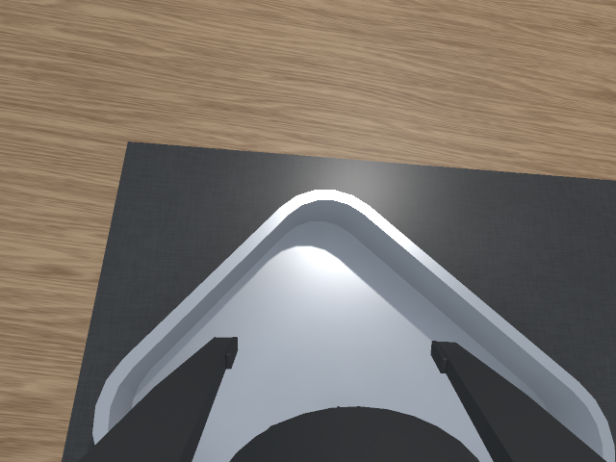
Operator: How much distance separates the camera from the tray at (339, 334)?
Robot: 248 millimeters
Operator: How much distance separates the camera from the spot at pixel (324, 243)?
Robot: 268 millimeters
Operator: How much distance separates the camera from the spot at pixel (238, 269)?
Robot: 228 millimeters
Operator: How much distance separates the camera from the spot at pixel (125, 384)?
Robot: 201 millimeters
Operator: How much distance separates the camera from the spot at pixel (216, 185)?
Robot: 276 millimeters
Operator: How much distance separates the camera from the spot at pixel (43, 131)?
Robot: 277 millimeters
